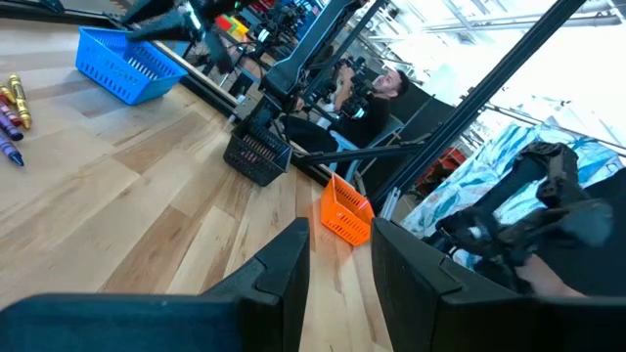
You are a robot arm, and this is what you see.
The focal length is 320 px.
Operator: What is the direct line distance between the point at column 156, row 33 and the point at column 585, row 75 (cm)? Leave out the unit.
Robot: 352.5
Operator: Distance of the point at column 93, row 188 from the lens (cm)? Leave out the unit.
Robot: 30.7
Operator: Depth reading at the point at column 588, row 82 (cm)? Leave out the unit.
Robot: 269.1
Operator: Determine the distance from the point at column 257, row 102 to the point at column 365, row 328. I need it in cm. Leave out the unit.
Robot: 53.4
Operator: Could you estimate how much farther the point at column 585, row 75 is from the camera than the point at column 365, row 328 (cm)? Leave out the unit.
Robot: 228.7
